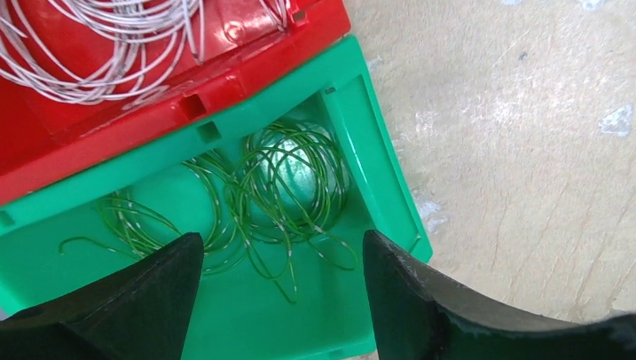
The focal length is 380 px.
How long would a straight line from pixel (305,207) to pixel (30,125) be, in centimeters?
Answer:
Around 14.7 cm
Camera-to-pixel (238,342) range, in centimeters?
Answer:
Around 19.9 cm
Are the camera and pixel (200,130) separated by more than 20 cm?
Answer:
No
